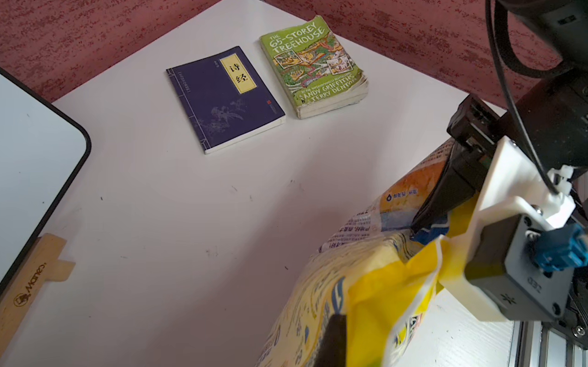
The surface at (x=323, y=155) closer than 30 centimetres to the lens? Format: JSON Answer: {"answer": false}
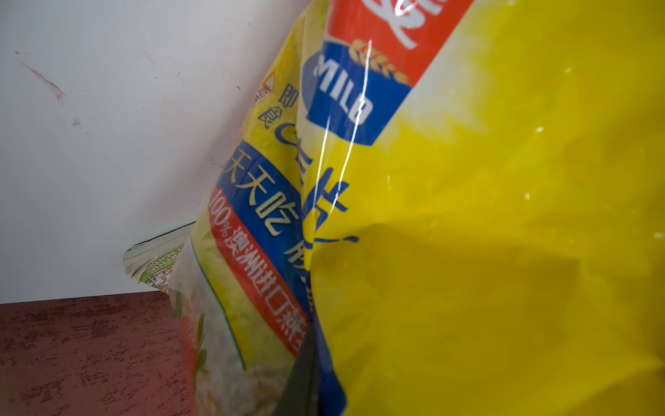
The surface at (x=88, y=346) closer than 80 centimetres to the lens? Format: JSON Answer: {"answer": true}
